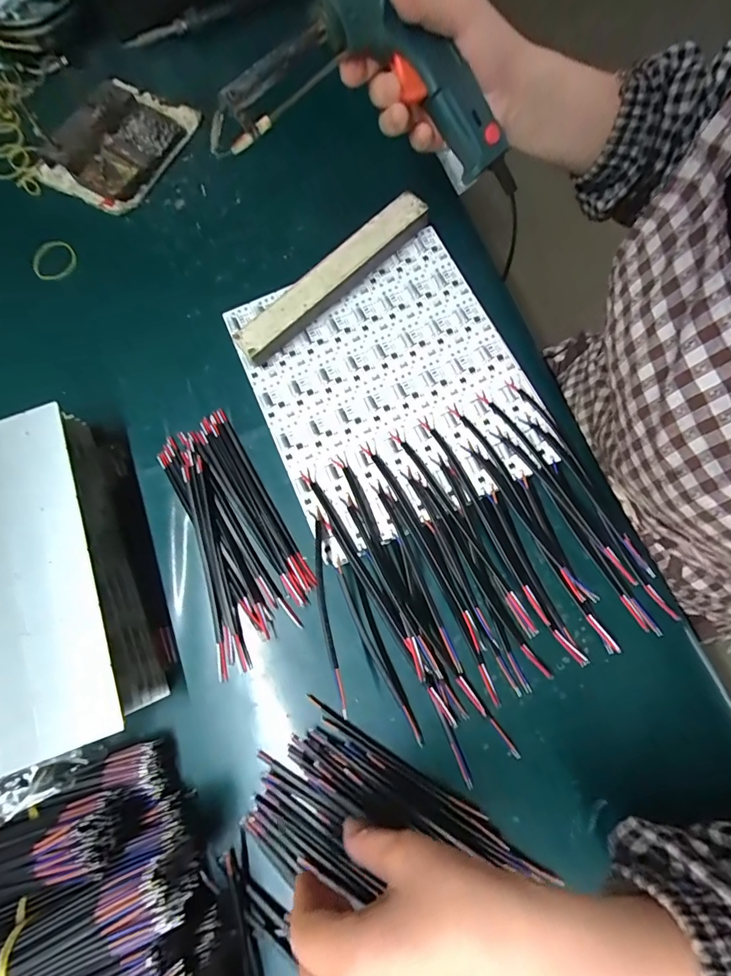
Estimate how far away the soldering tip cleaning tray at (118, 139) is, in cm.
44.6
